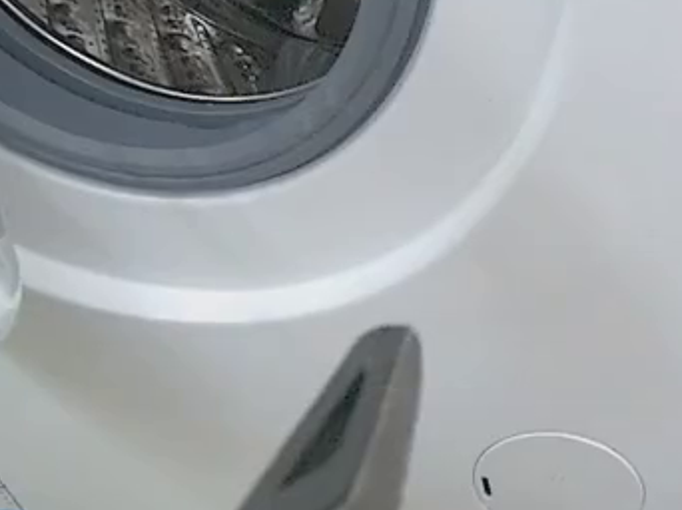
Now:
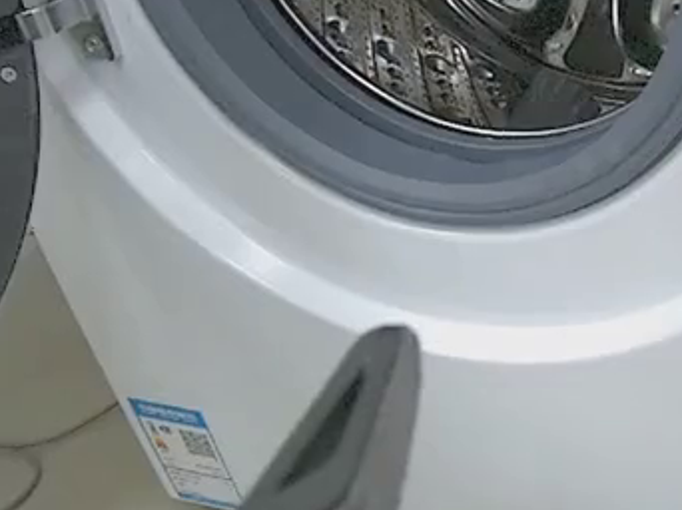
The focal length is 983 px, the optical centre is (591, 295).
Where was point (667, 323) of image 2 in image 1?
[409, 262]
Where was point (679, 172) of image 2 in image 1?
[397, 114]
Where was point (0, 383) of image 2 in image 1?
out of view
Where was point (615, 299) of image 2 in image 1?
[358, 245]
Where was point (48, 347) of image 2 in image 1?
out of view
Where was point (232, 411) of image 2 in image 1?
out of view
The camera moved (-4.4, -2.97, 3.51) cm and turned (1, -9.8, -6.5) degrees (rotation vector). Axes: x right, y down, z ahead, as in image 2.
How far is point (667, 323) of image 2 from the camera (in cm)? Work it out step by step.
Same point in image 1: (409, 262)
Lens distortion: small
Without the rotation = (409, 262) rotated by (-1, 9.8, 6.5) degrees = (583, 269)
Shift in x = 583 - 667 = -84 px
Pixels from centre = 583 - 591 = -8 px
Depth = (focal length · move right - pixels from centre · move ahead) / shift = (983 · (-4.4) - (-8) · 3.51) / (-84) = (-4325.2 - (-28.08)) / (-84) = -4297.12 / (-84) = 51.2 cm
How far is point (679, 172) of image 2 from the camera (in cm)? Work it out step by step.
Same point in image 1: (397, 114)
Lens distortion: small
Without the rotation = (397, 114) rotated by (-1, 9.8, 6.5) degrees = (588, 124)
Shift in x = 588 - 679 = -91 px
Pixels from centre = 588 - 591 = -3 px
Depth = (focal length · move right - pixels from centre · move ahead) / shift = (983 · (-4.4) - (-3) · 3.51) / (-91) = (-4325.2 - (-10.53)) / (-91) = -4314.67 / (-91) = 47.4 cm
